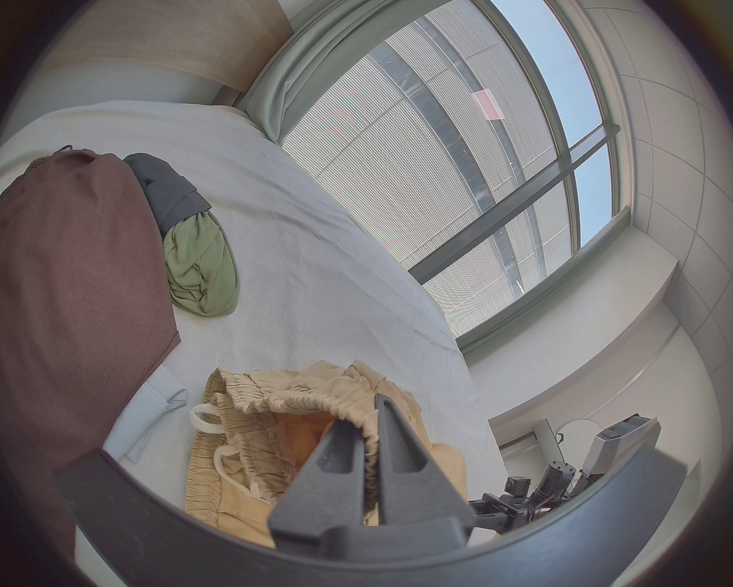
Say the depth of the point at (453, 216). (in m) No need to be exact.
1.3 m.
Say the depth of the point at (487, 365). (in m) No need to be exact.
1.7 m.
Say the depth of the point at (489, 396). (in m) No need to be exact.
1.6 m.
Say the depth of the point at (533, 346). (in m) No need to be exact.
1.5 m.
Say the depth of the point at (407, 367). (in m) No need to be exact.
0.5 m.
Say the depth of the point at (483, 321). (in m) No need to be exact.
1.8 m.
